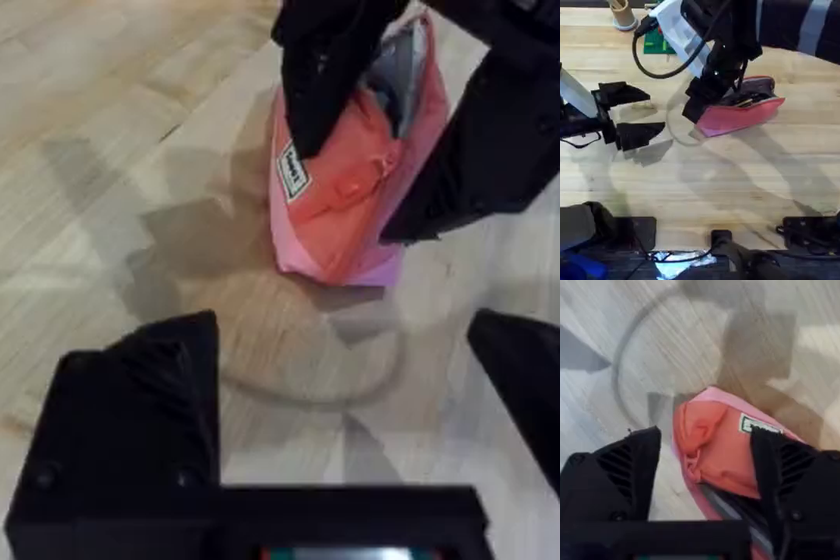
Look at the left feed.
What's the range from the camera to the bag at (355, 171), in cm? Round it. Tell me briefly.
Roughly 29 cm from the viewpoint.
How far does the spot at pixel (237, 286) lie from the point of view of this shot, in cm? Round it. Tell me briefly.
The depth is 32 cm.
What's the distance to the spot at pixel (190, 306) from the camera position, in cm? Round it. Tell me briefly.
It's about 30 cm away.
Which is at less depth: the spot at pixel (47, 255) or the spot at pixel (458, 94)? Tell me briefly.
The spot at pixel (47, 255), it seems.
Please give distance of the spot at pixel (75, 286) from the bag at (355, 171). In cm, please. Round it. Tell me briefly.
roughly 16 cm
At what distance from the camera does the spot at pixel (362, 390) appear, in cm? Round it. Tell me briefly.
About 31 cm from the camera.
What is the distance between the spot at pixel (237, 286) and the spot at pixel (458, 94), measured point to point, in cm? Round it. Tell me briefly.
About 36 cm.
